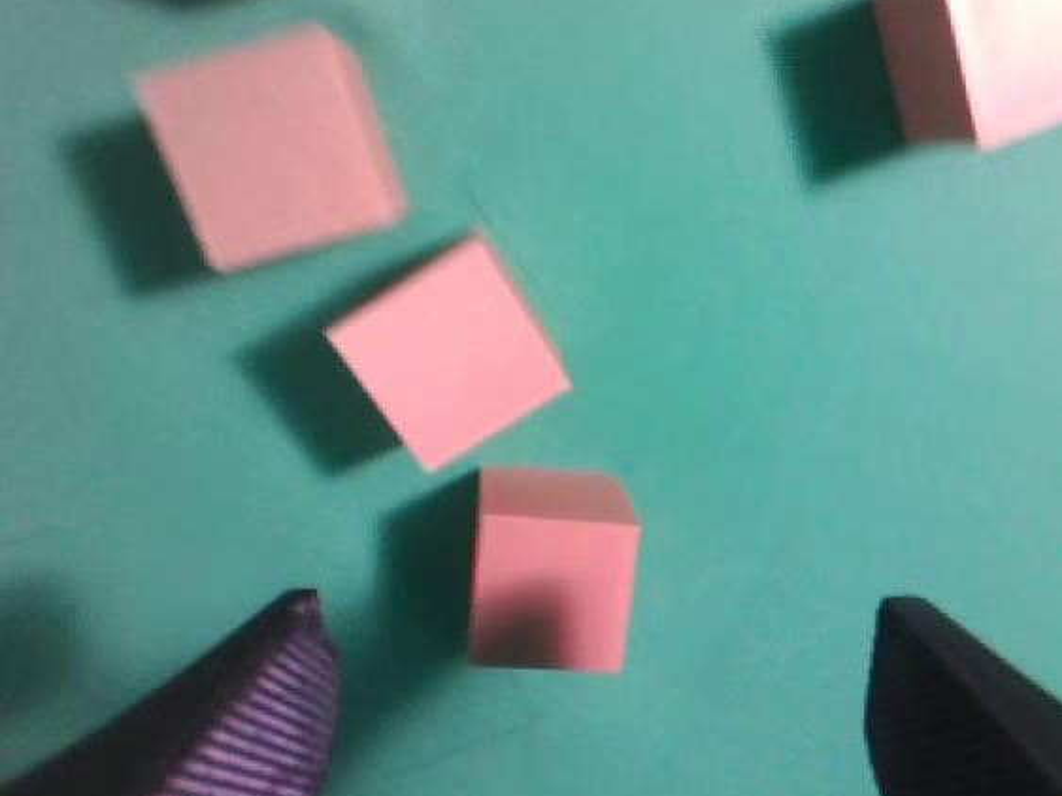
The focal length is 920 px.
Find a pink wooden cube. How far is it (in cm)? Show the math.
Pixel: (559, 534)
Endpoints: (548, 665), (563, 472)
Size in pixels = √((563 − 548)² + (665 − 472)²) = 194 px
Physical size ≈ 4.1 cm
Distance from the camera = focal length × physical size ÷ size in pixels = 920 × 4.1 ÷ 194 = 19.4 cm
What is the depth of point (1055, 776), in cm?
7.8
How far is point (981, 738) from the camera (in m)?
0.089
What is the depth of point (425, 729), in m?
0.221
